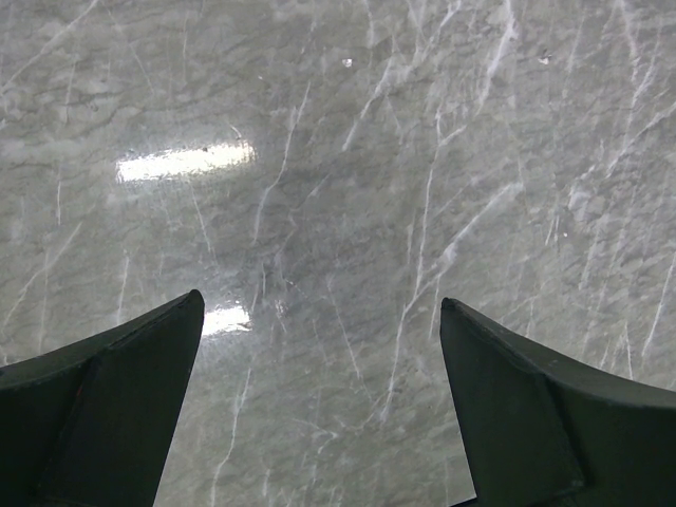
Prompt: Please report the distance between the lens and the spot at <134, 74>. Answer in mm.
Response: 290 mm

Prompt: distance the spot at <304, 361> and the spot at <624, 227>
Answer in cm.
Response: 33.8 cm

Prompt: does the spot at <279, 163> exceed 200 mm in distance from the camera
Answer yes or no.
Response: Yes

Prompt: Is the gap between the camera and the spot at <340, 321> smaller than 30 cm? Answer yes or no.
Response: No

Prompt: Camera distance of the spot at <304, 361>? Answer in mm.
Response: 356 mm

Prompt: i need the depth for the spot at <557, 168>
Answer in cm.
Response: 37.7 cm

